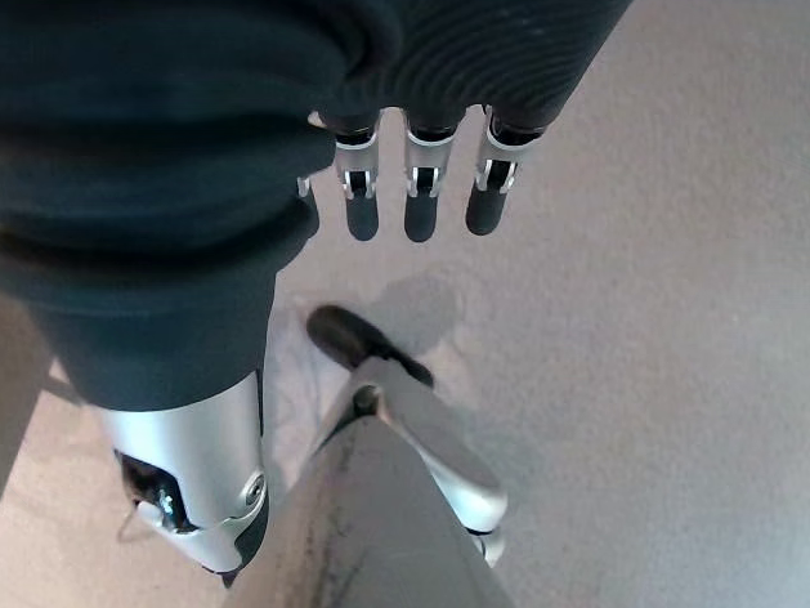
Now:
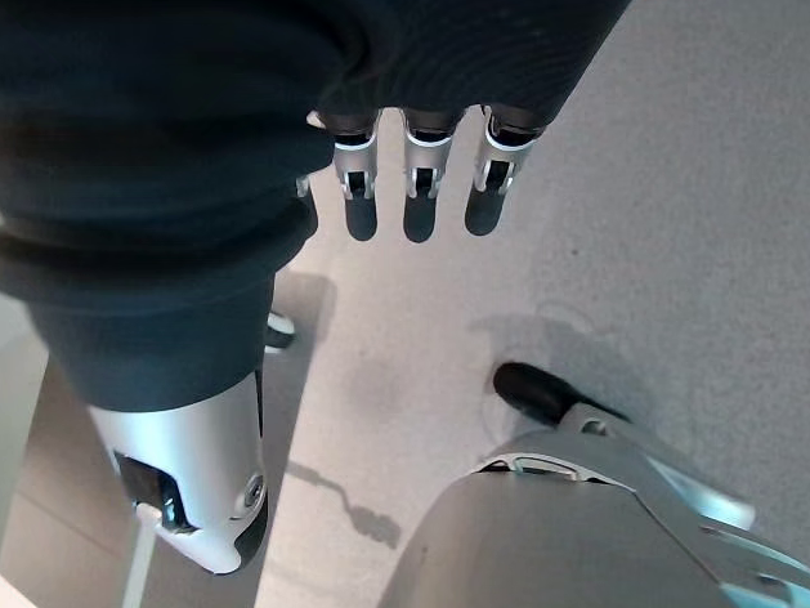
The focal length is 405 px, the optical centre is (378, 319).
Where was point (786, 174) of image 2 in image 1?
[621, 165]
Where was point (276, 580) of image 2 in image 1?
[17, 510]
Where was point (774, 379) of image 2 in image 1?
[559, 356]
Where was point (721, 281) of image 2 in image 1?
[539, 256]
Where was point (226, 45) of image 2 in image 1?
on the gripper
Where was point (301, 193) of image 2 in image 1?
on the gripper
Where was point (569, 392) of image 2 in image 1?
[379, 341]
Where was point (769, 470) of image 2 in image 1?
[534, 438]
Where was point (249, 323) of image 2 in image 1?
on the gripper
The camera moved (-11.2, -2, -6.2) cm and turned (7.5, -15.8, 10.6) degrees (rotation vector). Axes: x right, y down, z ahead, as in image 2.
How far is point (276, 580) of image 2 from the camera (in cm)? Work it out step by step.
Match in image 1: (17, 510)
Lens distortion: small
Corrected for the turn = (17, 510) rotated by (-7.5, 15.8, -10.6) degrees = (202, 589)
Shift in x = 202 - 276 = -74 px
Pixels from centre = 202 - 378 = -176 px
Depth = (focal length · move right - pixels from centre · move ahead) / shift = (405 · (-11.2) - (-176) · (-6.2)) / (-74) = (-4536 - 1091.2) / (-74) = -5627.2 / (-74) = 76.0 cm
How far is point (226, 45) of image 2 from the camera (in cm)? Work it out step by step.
Match in image 1: it moves with the camera, so can't triangulate
Estimated depth ≈ 5.3 cm
